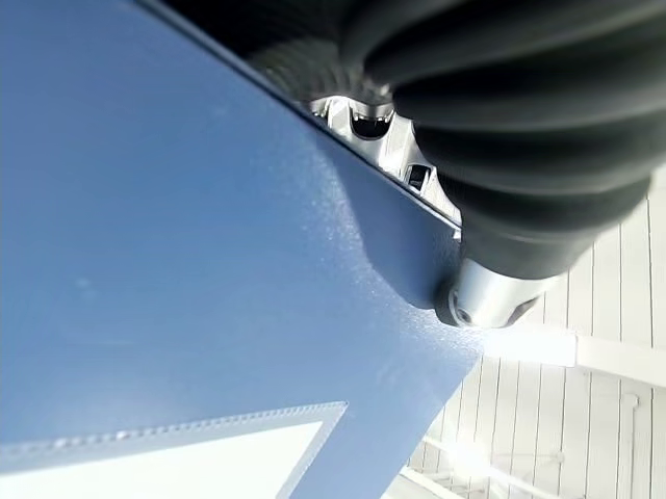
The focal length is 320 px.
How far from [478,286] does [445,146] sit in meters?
0.035

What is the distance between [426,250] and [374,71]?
65 mm

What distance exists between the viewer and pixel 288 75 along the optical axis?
0.071m

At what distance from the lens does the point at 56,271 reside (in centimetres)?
4.6

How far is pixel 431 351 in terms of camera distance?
167 mm

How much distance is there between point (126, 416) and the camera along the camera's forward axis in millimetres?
64

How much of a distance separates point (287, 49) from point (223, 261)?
0.164 ft

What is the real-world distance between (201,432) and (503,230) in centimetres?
10.9

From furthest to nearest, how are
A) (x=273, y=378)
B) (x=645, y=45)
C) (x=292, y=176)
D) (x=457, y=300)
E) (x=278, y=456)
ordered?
(x=278, y=456) > (x=273, y=378) > (x=457, y=300) > (x=292, y=176) > (x=645, y=45)

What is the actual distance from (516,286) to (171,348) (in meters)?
0.088

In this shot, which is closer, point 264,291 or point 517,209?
point 517,209

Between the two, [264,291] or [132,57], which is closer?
[132,57]

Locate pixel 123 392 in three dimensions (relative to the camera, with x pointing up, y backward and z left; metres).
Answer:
(-0.023, -0.061, 0.041)

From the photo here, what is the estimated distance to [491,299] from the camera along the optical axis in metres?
0.079

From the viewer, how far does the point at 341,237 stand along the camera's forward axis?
98 millimetres

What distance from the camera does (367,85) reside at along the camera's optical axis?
7.0cm

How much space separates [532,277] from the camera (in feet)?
0.225

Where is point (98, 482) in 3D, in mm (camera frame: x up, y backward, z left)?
(-45, -67, 50)

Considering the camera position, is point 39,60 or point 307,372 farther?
point 307,372

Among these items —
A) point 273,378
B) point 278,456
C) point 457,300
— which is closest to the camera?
point 457,300

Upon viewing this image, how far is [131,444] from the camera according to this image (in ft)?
0.221

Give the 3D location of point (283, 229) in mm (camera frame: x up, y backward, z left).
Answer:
(11, -89, 16)

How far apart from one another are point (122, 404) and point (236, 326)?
3.6 cm
